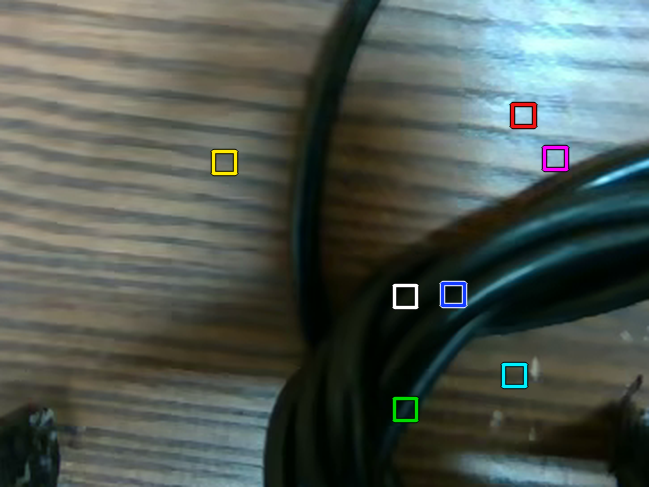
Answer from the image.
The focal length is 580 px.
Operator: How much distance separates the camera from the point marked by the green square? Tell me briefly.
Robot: About 89 millimetres from the camera.
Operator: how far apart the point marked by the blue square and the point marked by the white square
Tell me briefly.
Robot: approx 7 millimetres
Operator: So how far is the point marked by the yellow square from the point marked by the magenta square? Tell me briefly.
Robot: Looks like 51 millimetres.
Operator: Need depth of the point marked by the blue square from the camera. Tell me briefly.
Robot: About 86 millimetres.
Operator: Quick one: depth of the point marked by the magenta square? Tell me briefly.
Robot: Estimated at 87 millimetres.
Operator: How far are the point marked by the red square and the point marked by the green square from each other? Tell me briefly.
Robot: Just about 48 millimetres.
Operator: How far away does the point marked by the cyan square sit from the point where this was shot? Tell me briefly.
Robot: 95 millimetres from the camera.
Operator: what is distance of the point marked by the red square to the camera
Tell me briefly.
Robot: That's 86 millimetres.
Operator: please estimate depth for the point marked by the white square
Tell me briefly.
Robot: Its depth is about 89 millimetres.
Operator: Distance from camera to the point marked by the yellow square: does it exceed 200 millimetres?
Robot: no
